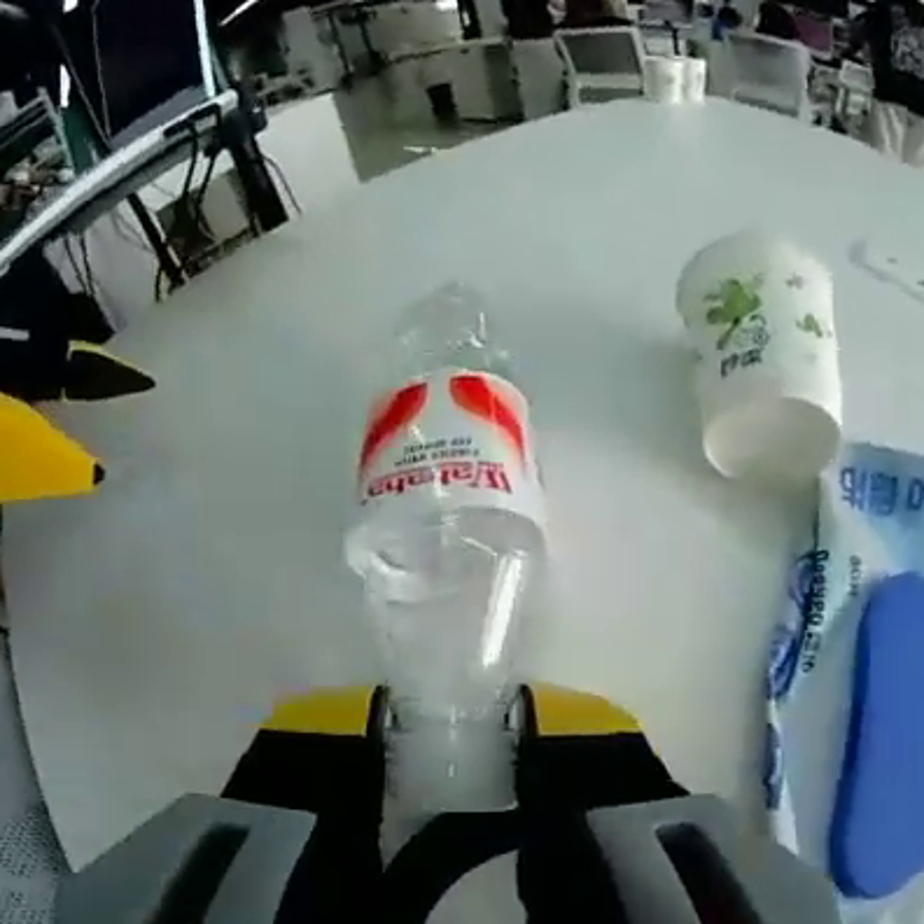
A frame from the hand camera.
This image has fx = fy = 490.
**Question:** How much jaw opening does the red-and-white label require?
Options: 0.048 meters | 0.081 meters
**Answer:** 0.048 meters

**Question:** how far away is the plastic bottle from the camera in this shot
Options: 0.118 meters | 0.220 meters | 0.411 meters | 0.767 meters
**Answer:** 0.118 meters

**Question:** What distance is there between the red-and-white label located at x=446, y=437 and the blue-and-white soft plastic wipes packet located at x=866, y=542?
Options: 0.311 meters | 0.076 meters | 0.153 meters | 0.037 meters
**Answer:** 0.153 meters

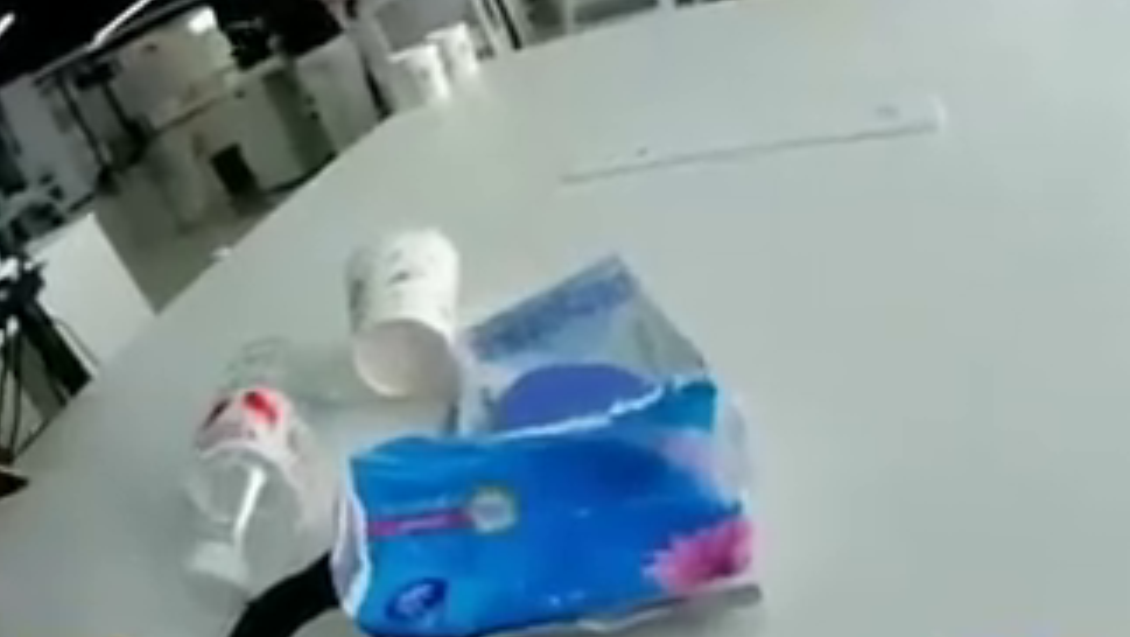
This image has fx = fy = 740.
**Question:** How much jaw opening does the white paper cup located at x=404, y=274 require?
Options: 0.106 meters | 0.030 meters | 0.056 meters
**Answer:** 0.056 meters

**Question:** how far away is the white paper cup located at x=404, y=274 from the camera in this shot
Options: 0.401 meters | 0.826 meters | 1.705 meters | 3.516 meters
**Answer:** 0.401 meters

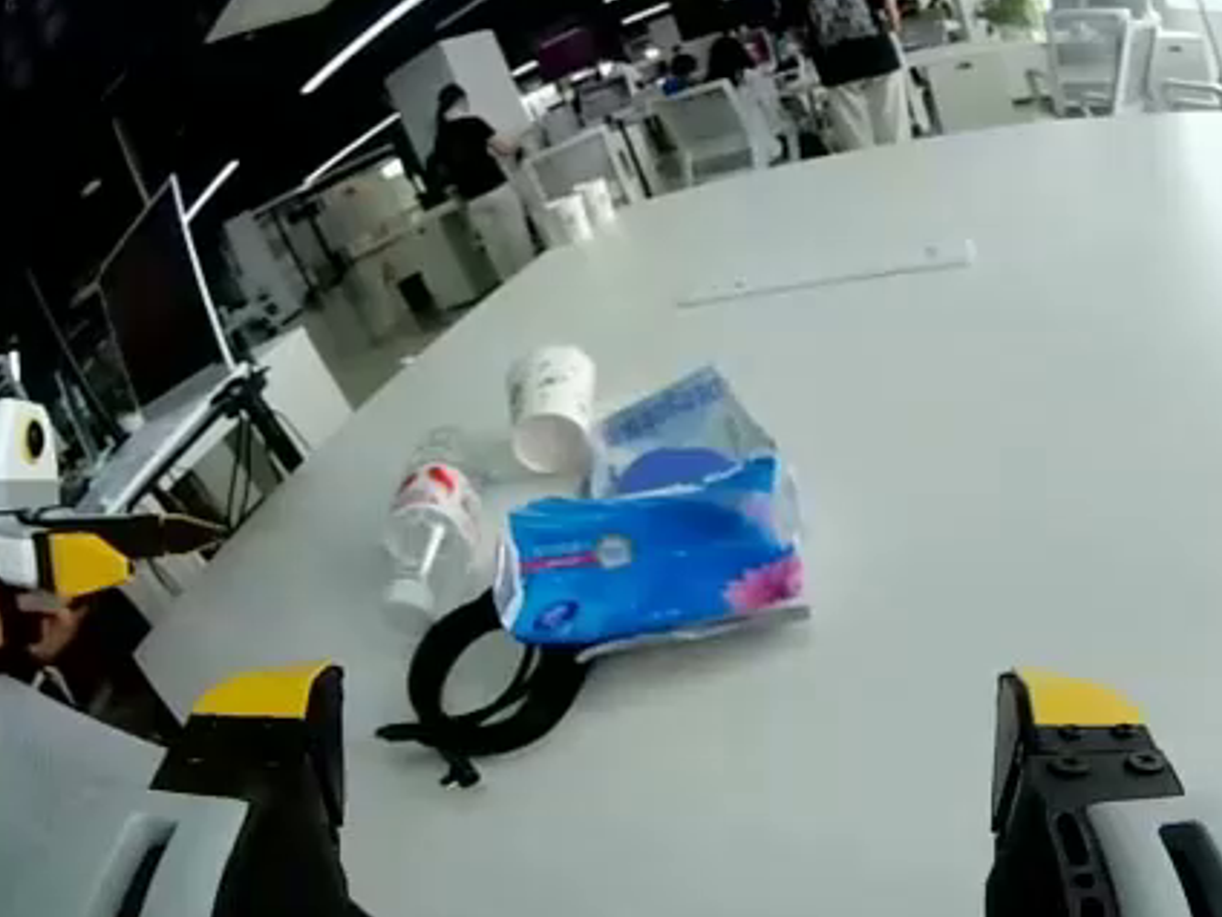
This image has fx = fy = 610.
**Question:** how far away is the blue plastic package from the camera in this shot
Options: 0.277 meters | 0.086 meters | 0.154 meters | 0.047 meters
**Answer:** 0.277 meters

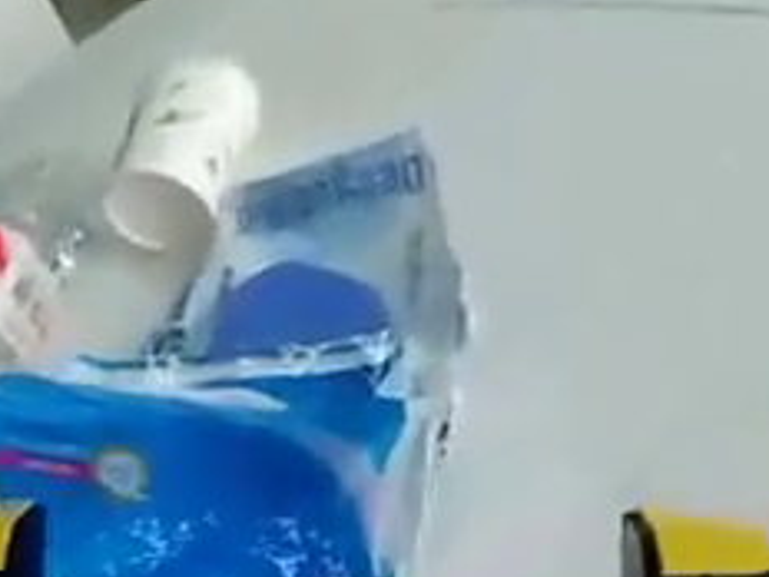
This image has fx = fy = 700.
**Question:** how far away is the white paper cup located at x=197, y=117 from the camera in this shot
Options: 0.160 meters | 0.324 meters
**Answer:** 0.324 meters

